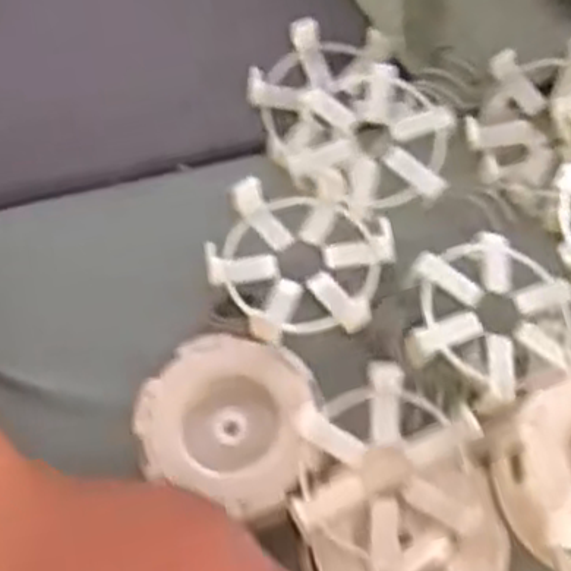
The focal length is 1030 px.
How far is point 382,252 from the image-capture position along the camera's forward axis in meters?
0.342

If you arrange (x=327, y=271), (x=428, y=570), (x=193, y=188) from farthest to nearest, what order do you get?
(x=193, y=188), (x=327, y=271), (x=428, y=570)

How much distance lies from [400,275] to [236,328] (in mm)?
57

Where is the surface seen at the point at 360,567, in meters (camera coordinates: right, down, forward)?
(0.022, 0.084, 0.308)

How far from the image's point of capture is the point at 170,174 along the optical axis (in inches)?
15.28

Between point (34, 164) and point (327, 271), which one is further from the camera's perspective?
point (34, 164)

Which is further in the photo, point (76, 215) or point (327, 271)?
point (76, 215)

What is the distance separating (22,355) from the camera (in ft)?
1.191

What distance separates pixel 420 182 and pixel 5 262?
0.510 feet

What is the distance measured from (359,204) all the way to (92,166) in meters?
0.104

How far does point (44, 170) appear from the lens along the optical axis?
389 millimetres

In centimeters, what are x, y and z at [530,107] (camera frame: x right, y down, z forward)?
(9.0, -6.6, 37.6)

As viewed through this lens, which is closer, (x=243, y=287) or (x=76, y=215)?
(x=243, y=287)

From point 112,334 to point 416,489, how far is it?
0.120m

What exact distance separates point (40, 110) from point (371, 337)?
0.165 m

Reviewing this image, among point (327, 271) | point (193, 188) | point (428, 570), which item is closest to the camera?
point (428, 570)

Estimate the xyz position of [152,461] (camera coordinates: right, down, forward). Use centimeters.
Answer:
(-4.2, 5.6, 32.7)

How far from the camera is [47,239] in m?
0.384

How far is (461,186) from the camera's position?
371mm

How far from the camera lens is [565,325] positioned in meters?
0.334

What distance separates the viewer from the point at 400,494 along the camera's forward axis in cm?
31.4

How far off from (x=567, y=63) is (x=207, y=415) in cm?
17.9

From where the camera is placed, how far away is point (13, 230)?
1.266 feet
